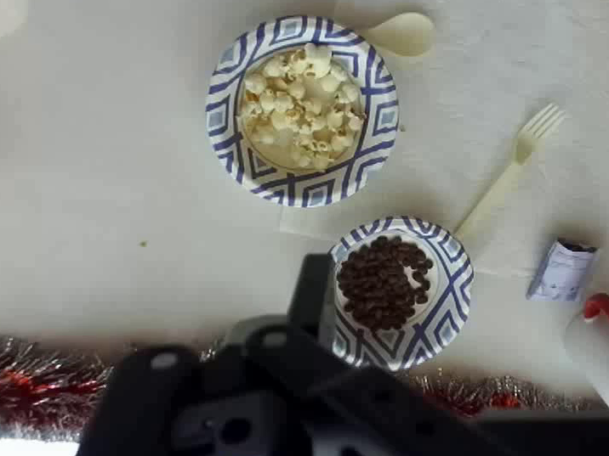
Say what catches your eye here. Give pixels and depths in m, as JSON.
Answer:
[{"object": "fork", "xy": [509, 170], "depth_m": 0.557}, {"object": "small packet", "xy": [563, 269], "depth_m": 0.579}]

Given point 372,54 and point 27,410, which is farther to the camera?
point 27,410

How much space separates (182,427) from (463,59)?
1.570 ft

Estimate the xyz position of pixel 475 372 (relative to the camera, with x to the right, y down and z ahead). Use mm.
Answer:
(175, 148, 628)

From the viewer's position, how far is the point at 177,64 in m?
0.504

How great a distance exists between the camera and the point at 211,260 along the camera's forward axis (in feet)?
1.844

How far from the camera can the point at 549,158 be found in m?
0.556

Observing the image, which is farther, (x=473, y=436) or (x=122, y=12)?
(x=122, y=12)

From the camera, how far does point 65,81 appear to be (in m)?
0.502

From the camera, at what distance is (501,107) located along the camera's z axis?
536 mm

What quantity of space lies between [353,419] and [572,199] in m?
0.548

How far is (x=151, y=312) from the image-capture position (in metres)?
0.572

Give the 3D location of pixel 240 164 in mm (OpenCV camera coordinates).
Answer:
(-50, -51, 503)

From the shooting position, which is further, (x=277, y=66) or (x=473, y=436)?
(x=277, y=66)

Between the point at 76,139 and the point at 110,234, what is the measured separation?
0.271ft

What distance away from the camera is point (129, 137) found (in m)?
0.520

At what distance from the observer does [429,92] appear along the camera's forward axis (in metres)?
0.526

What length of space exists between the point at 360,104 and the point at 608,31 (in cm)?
23.3
